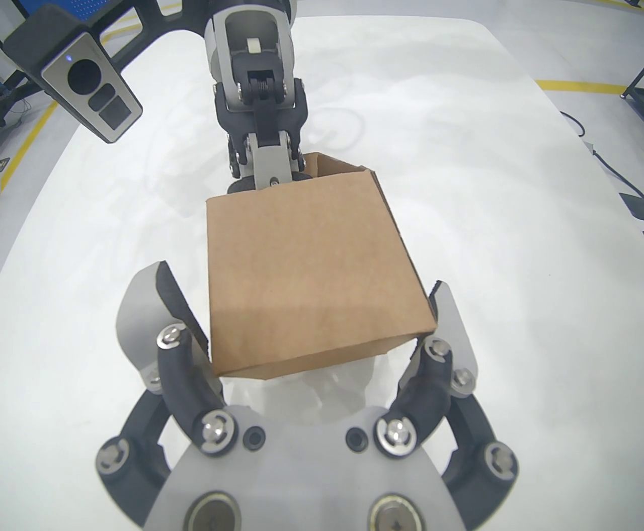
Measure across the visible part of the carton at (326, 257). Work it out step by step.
Physical size ≈ 8.3 cm
Opposite edges: (209, 284), (402, 241)
Size in the image = √((402 - 209)² + (284 - 241)²) = 198 px
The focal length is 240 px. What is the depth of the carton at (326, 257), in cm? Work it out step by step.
Depth = focal length · physical size / size in the image = 240 · 8.3 / 198 = 10.1 cm
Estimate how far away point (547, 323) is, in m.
0.159
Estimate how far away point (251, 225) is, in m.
0.110
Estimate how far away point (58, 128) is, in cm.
139.4
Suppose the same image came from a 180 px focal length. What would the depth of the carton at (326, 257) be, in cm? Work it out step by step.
Depth = focal length · physical size / size in the image = 180 · 8.3 / 198 = 7.5 cm
